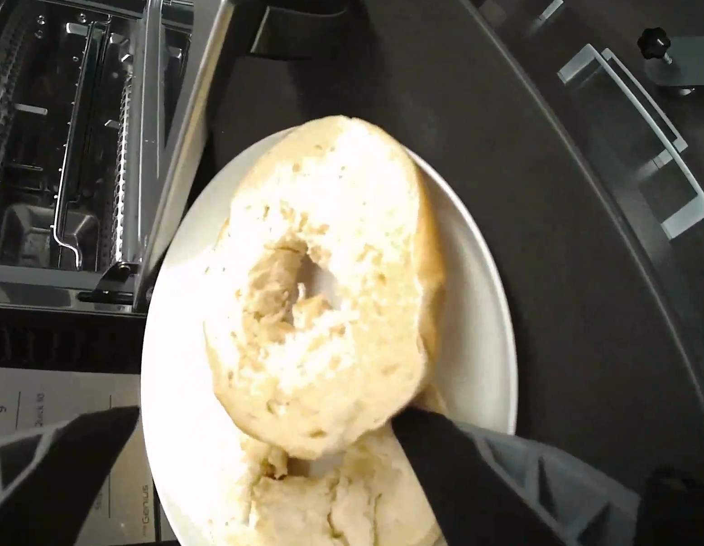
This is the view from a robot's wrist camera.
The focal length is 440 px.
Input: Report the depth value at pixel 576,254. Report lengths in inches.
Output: about 4.5 in
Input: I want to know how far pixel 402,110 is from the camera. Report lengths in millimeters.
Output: about 174 mm
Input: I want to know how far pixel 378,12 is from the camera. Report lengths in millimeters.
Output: about 195 mm
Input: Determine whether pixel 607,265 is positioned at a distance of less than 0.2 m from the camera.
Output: yes
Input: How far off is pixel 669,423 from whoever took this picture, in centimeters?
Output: about 9.0 cm
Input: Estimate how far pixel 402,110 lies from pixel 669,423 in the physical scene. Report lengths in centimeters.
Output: about 13.4 cm
